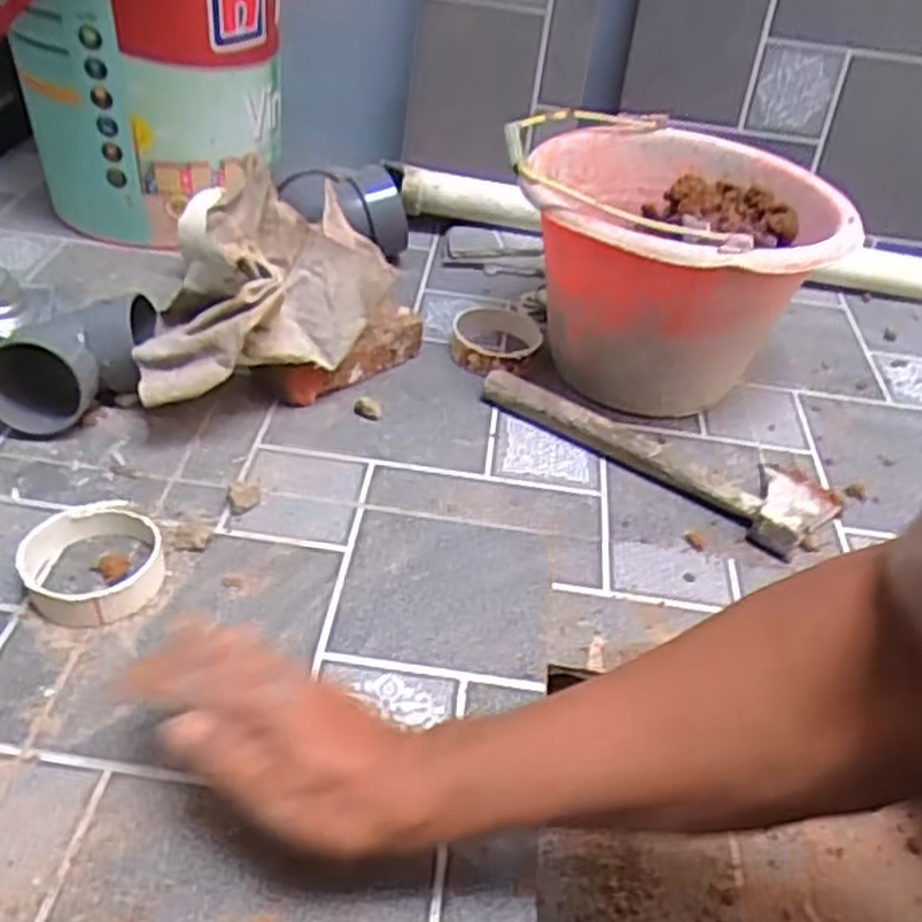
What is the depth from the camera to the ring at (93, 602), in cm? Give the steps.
Opposite edges: (15, 564), (166, 564)
Physical size across the view ≈ 10.4 cm
Apparent size = 166 - 15 = 151 px
Focal length ≈ 850 px
Distance = focal length × physical size / apparent size = 850 × 10.4 / 151 = 58.5 cm
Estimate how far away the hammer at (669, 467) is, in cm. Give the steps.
Opposite edges: (494, 369), (817, 530)
Physical size across the view ≈ 32.4 cm
Apparent size = √((817 - 494)² + (530 - 369)²) = 361 px
Distance = focal length × physical size / apparent size = 850 × 32.4 / 361 = 76.3 cm
